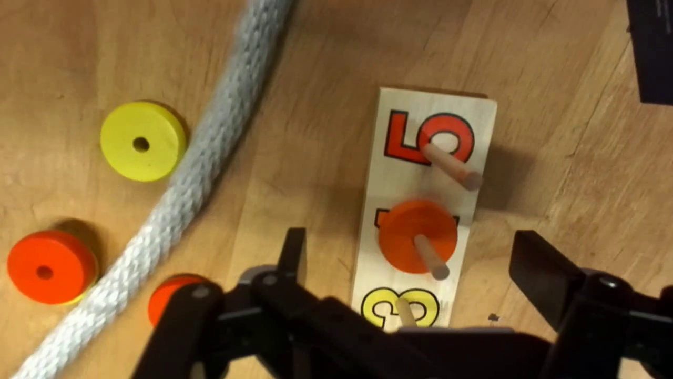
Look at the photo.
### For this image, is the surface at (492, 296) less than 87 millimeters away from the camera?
no

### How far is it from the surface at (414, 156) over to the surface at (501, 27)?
Looks like 7 centimeters.

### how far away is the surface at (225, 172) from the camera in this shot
Roughly 19 centimeters from the viewpoint.

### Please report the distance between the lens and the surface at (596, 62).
Maybe 18 centimeters.

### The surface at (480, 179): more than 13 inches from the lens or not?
no

